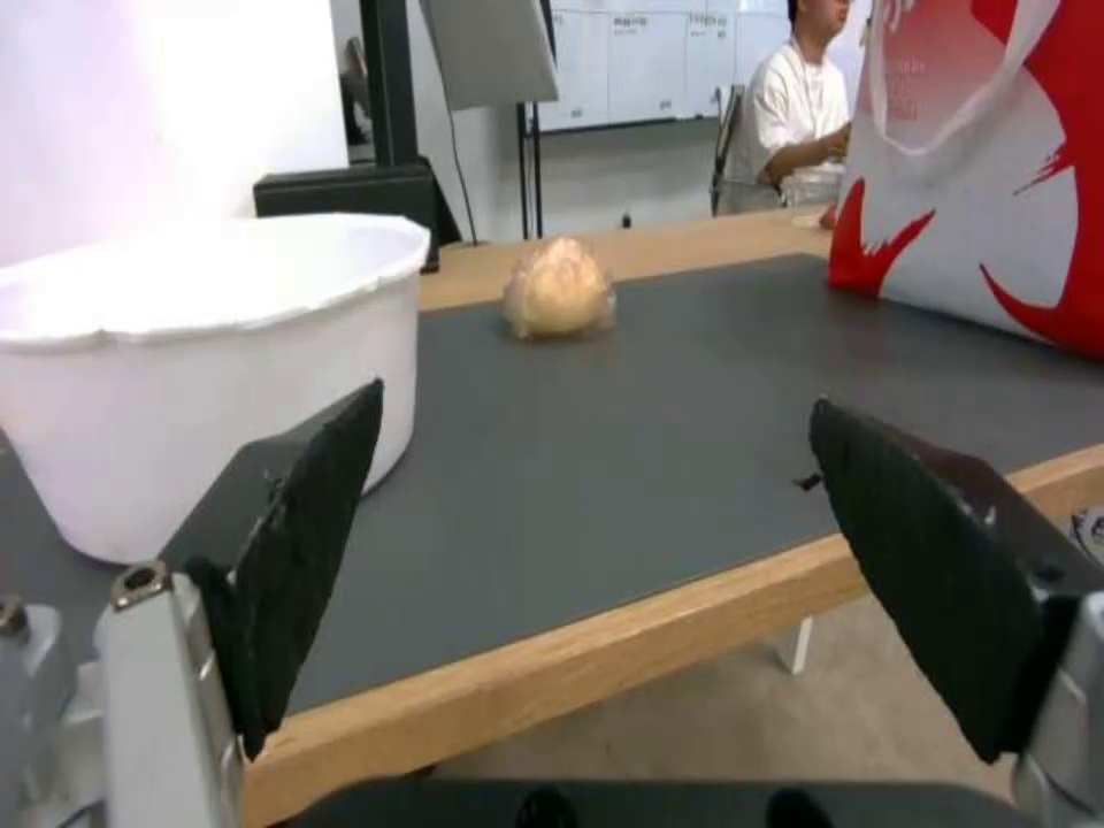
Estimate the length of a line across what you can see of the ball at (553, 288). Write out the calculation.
True size ≈ 9.8 cm
Edges: (503, 293), (613, 283)
Size in pixels = √((613 − 503)² + (293 − 283)²) = 110 px
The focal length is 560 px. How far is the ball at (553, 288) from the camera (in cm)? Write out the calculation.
Distance from the camera = focal length × true size ÷ size in pixels = 560 × 9.8 ÷ 110 = 49.9 cm
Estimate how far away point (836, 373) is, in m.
0.429
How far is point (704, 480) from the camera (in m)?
0.324
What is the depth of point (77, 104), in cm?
64.8
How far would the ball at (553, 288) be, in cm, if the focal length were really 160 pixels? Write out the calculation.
Distance from the camera = focal length × true size ÷ size in pixels = 160 × 9.8 ÷ 110 = 14.3 cm
